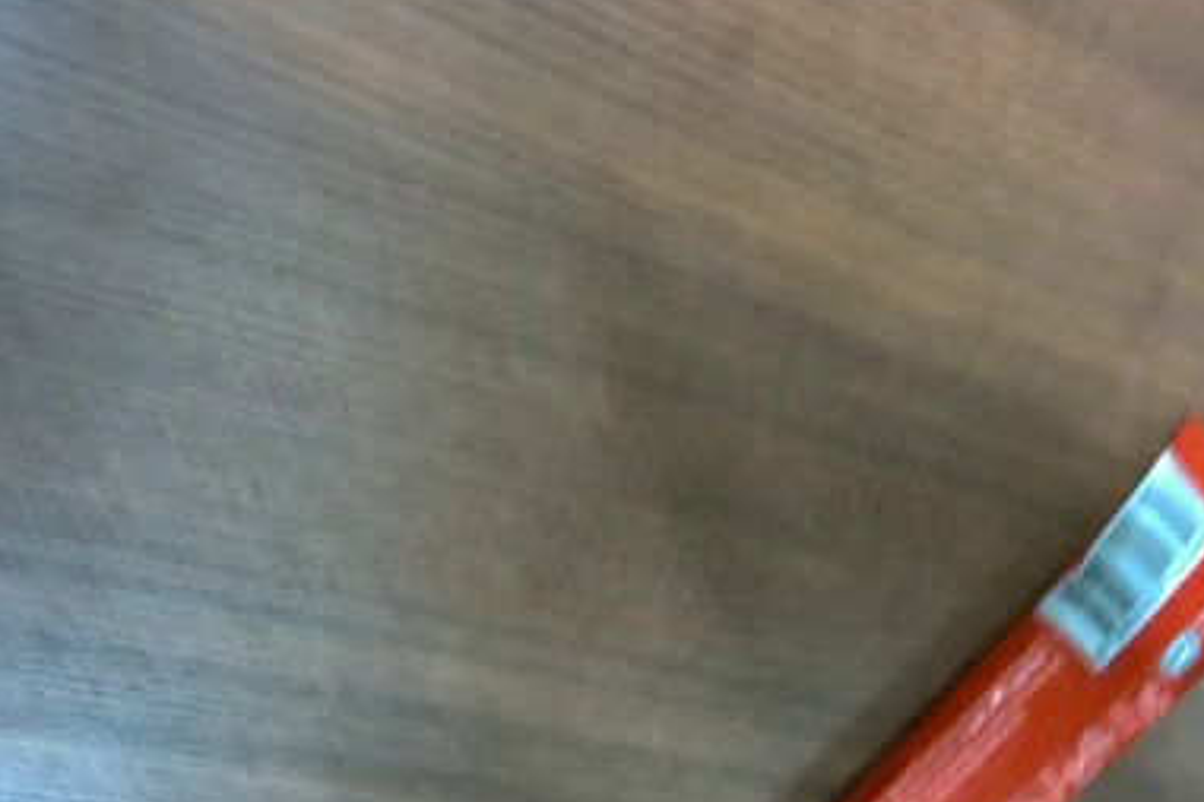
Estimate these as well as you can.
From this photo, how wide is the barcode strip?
13 mm
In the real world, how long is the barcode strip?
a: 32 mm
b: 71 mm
a
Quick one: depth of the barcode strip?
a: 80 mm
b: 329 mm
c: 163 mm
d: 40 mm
c
